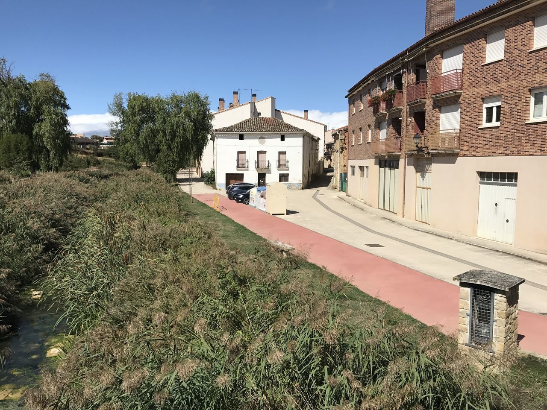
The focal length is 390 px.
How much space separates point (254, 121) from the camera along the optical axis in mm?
39844

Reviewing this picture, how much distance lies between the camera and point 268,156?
3806cm

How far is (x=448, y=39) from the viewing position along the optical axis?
16359 millimetres

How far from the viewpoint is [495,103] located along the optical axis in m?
14.5

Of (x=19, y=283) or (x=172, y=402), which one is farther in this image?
(x=19, y=283)

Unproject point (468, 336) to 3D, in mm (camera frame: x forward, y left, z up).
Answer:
(5301, -2623, -1771)

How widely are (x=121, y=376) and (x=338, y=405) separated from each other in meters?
2.20

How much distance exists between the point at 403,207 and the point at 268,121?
2265 centimetres

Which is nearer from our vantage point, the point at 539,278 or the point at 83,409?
the point at 83,409

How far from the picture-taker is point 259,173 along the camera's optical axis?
38156 millimetres

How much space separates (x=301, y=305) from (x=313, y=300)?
0.58 feet

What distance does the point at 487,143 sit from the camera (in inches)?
573

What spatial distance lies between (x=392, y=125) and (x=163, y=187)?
13182 millimetres

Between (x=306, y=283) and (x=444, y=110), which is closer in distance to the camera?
(x=306, y=283)

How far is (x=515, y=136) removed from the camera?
44.0 feet

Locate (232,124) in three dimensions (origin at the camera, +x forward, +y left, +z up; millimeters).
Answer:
(43938, 4606, 8950)

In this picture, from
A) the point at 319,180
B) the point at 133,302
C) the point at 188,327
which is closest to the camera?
the point at 188,327

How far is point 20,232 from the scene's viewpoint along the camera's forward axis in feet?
34.9

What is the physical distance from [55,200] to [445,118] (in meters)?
15.8

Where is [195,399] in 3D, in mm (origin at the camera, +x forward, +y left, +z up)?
(3566, 707, -1765)

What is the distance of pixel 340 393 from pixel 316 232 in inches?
500

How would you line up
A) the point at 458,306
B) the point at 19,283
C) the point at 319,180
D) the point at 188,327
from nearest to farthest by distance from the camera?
the point at 188,327, the point at 458,306, the point at 19,283, the point at 319,180

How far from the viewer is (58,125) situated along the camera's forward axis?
102 feet
